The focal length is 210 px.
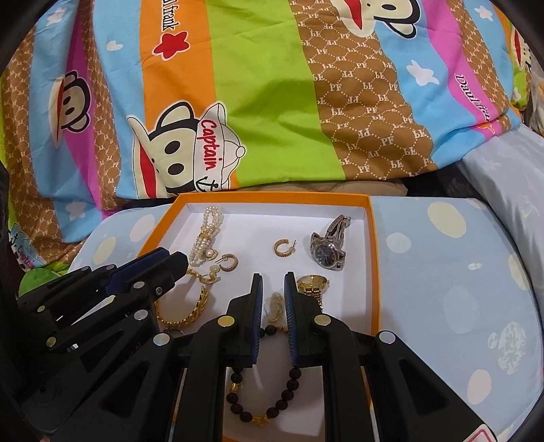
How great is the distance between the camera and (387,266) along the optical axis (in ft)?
0.507

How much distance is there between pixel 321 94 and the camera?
0.253 meters

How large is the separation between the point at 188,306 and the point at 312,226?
5.30 inches

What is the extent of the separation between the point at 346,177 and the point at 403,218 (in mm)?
112

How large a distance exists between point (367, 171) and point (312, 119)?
110mm

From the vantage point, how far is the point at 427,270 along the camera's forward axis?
0.141m

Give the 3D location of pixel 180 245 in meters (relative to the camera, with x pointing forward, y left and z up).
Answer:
(0.215, 0.101, -0.018)

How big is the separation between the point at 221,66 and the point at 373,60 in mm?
240

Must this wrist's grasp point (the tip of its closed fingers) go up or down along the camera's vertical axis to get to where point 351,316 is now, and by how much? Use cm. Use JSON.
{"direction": "down", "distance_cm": 2.7}

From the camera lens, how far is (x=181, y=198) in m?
0.231

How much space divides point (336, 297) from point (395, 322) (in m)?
0.051

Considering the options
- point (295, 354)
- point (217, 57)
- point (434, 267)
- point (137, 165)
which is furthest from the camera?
point (137, 165)

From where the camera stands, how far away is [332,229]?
0.586 feet

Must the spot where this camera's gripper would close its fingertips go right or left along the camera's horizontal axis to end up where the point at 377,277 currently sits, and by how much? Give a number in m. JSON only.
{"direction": "right", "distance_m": 0.067}

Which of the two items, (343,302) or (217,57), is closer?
(343,302)

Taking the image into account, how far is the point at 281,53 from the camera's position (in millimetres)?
236

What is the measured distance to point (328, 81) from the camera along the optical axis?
23.9 cm

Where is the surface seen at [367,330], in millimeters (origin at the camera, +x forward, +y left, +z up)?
(119, -63, -68)

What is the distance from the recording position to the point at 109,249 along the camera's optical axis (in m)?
0.241

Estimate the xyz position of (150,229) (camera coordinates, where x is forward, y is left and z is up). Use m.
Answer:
(0.248, 0.163, -0.001)

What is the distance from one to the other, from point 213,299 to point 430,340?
0.582 ft

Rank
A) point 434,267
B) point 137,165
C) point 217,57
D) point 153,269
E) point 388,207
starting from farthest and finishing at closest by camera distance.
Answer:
point 137,165 → point 217,57 → point 388,207 → point 434,267 → point 153,269

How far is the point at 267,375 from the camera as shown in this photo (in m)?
0.118

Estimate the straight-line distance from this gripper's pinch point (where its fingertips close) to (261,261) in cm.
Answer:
5.6

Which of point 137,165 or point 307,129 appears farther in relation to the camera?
point 137,165

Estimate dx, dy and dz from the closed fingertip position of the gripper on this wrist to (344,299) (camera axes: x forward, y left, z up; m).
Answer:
(0.016, -0.052, -0.017)

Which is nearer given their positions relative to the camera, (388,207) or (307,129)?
(388,207)
